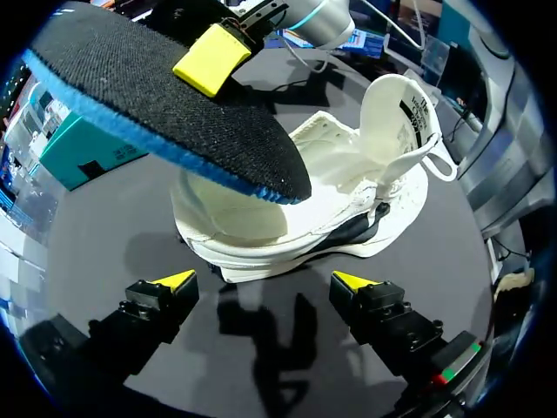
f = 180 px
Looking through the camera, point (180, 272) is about 18 cm away.
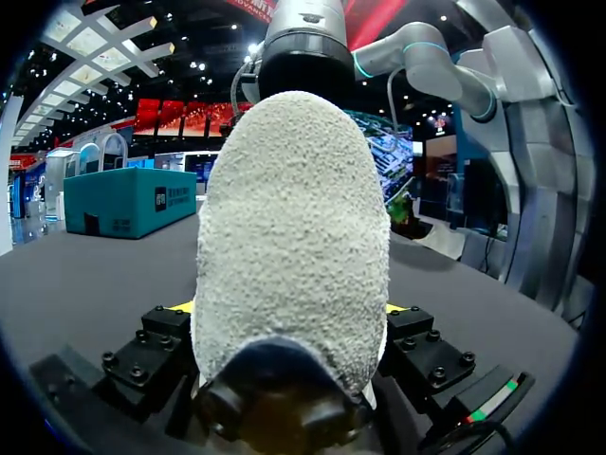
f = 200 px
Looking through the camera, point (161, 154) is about 462 cm away.
